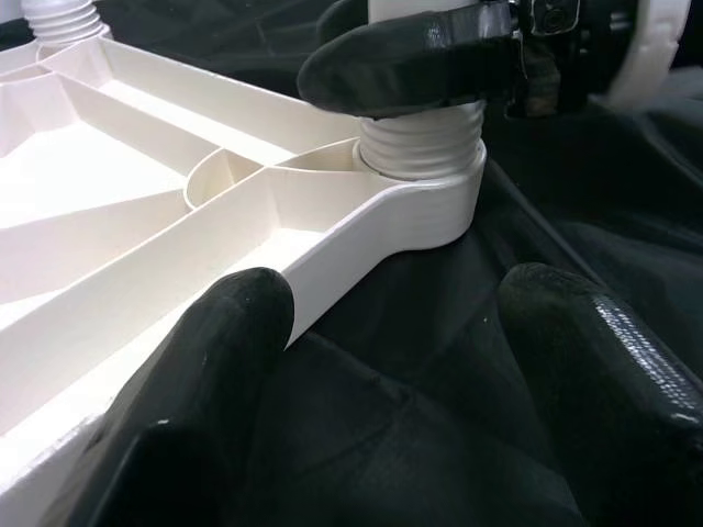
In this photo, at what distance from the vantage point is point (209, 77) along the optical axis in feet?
0.860

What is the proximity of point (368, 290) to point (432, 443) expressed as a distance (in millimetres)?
62

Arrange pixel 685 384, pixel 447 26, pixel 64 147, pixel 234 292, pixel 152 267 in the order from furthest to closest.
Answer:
pixel 64 147 > pixel 152 267 > pixel 447 26 > pixel 234 292 > pixel 685 384

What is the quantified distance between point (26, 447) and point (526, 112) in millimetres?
184

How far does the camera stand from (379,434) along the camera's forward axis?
0.414 feet

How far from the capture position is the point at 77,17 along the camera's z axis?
1.135 ft

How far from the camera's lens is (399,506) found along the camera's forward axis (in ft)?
0.365

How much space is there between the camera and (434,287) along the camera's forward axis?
0.543 ft

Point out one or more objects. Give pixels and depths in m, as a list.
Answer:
- ribbed collar (417,144): 0.151 m

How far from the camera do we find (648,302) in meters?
0.143

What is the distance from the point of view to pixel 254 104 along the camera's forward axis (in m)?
0.243

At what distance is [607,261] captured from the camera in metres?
0.159

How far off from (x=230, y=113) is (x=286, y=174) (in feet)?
0.344

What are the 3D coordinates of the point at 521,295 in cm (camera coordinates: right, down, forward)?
(3.3, 0.6, 8.8)

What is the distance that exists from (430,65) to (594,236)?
0.096m

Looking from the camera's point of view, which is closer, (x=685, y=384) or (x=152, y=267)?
(x=685, y=384)

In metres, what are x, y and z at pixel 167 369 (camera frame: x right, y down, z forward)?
(-0.026, 0.015, 0.062)
